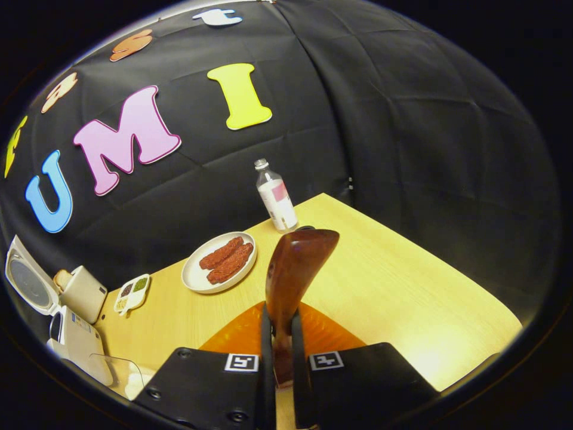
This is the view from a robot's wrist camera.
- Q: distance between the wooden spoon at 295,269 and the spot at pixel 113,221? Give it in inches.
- ~27.7 inches
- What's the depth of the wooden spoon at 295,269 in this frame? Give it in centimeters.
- ~9.1 centimeters
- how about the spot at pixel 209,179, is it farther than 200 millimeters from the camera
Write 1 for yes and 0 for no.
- 1
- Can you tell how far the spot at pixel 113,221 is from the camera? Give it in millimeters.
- ~459 millimeters
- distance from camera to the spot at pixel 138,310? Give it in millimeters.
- ~322 millimeters
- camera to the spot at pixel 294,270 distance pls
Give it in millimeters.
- ~92 millimeters
